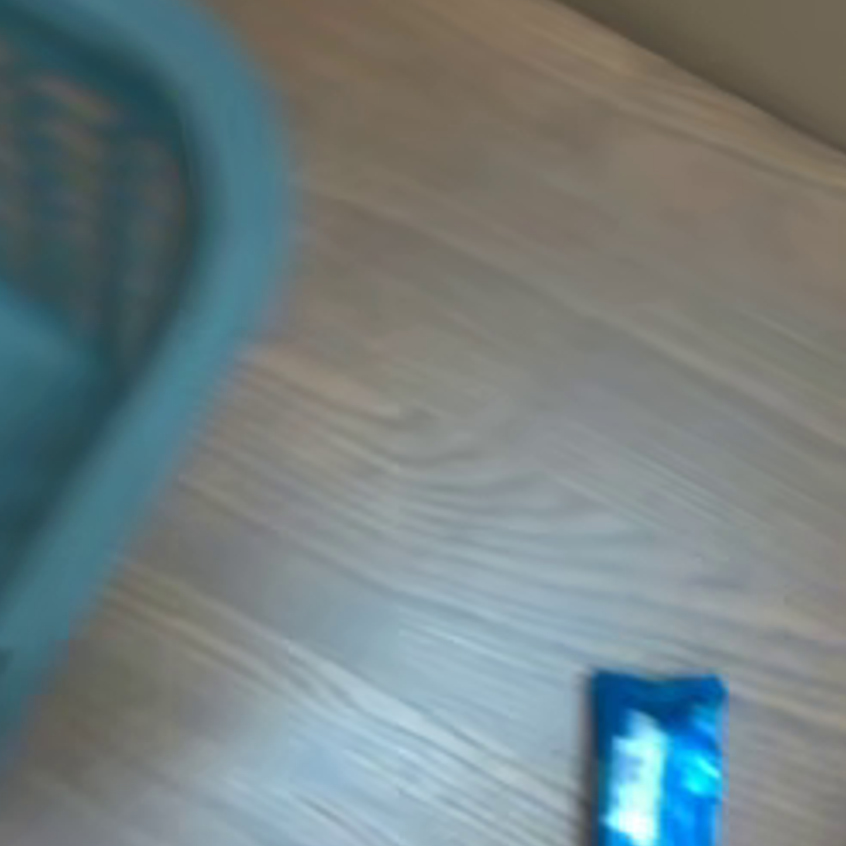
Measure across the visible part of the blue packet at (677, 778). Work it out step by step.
Real size: about 5.3 cm
Endpoints: (600, 778), (720, 778)
Size in pixels = 720 - 600 = 120 px
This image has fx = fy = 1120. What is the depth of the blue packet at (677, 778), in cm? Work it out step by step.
Distance = focal length * real size / size in pixels = 1120 * 5.3 / 120 = 49.5 cm
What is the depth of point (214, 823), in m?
0.475
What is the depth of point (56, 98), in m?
0.316
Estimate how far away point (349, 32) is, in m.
0.616
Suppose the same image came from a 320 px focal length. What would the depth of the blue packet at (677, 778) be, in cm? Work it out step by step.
Distance = focal length * real size / size in pixels = 320 * 5.3 / 120 = 14.1 cm
